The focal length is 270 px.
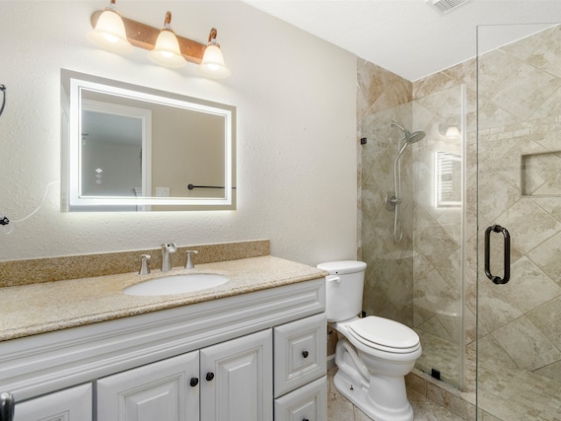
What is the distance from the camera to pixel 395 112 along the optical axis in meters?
2.04

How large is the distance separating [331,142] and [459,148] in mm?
831

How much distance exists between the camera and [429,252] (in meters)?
1.95

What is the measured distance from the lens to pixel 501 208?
76.5 inches

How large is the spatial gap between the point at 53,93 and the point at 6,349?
1.00m

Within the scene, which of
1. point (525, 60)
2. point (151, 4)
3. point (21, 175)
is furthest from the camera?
point (525, 60)

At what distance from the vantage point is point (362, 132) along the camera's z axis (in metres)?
2.18

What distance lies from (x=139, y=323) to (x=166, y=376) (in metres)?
0.20

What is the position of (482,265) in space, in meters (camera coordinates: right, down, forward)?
(1.57, 0.43, 2.05)

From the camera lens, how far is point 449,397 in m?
1.60

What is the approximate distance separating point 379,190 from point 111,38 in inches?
73.3

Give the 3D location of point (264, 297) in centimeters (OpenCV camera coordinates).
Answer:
(-6, 35, 110)

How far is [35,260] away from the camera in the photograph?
115cm

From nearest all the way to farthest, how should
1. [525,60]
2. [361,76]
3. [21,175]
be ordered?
1. [21,175]
2. [525,60]
3. [361,76]

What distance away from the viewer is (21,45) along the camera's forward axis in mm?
1135

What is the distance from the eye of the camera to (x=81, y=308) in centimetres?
85

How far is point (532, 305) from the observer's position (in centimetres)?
176

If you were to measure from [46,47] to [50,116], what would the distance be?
0.92 ft

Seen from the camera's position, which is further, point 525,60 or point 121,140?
point 525,60

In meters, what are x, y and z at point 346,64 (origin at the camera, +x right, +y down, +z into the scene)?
(0.52, -1.13, 2.10)

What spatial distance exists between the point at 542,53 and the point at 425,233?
1296 millimetres

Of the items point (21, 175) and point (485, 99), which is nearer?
point (21, 175)

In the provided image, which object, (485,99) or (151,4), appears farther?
(485,99)
